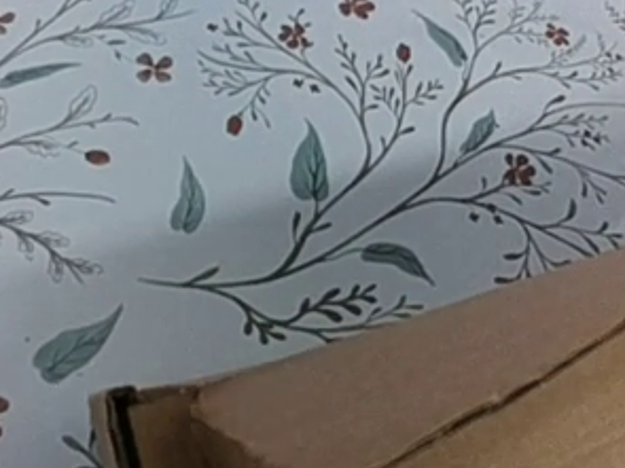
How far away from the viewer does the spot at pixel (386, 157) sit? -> 0.263 meters
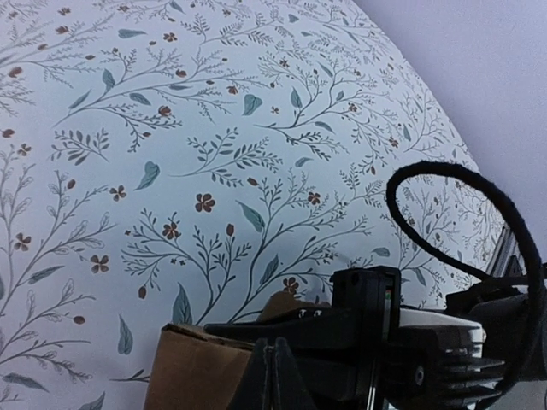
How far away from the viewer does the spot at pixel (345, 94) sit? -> 0.367 meters
